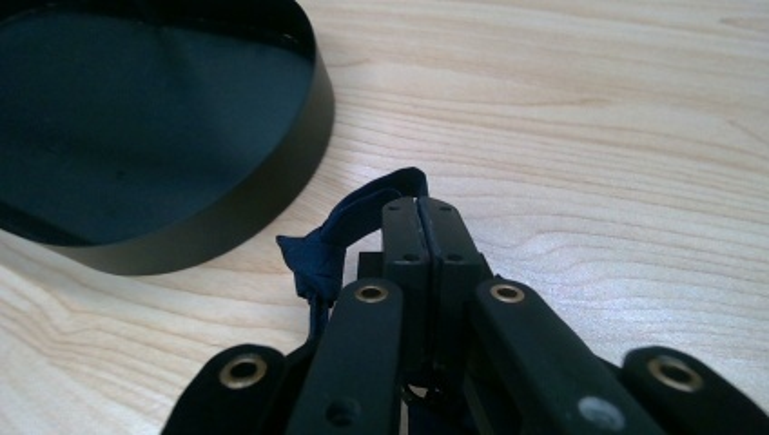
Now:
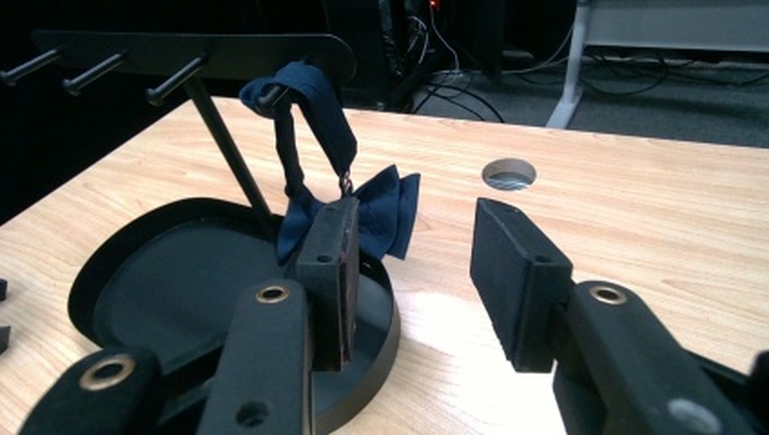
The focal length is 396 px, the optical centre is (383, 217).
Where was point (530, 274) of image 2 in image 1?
on the gripper
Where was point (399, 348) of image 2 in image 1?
[334, 137]
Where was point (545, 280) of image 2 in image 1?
on the gripper
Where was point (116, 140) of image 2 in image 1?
out of view
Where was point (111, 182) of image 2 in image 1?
out of view
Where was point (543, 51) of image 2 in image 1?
out of view
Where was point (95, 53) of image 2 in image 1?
out of view
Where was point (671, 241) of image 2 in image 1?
out of view
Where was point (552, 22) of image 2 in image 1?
out of view
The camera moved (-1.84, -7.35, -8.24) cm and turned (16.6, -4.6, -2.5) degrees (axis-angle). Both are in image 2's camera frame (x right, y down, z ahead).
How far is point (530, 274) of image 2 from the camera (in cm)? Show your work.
Match in image 1: it moves with the camera, so can't triangulate
Estimated depth ≈ 7.3 cm
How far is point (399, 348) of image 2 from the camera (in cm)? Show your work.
Match in image 1: (334, 137)
Lens distortion: small
Without the rotation = (334, 137) rotated by (-16.6, 4.6, 2.5) degrees = (368, 252)
Disparity in y = 252 - 348 = -96 px
Pixels from centre = 252 - 217 = 35 px
Depth = (focal length × move down - pixels from centre × move ahead) / disparity = (396 × (-7.35) - 35 × (-8.24)) / (-96) = (-2910.6 - (-288.4)) / (-96) = -2622.2 / (-96) = 27.3 cm
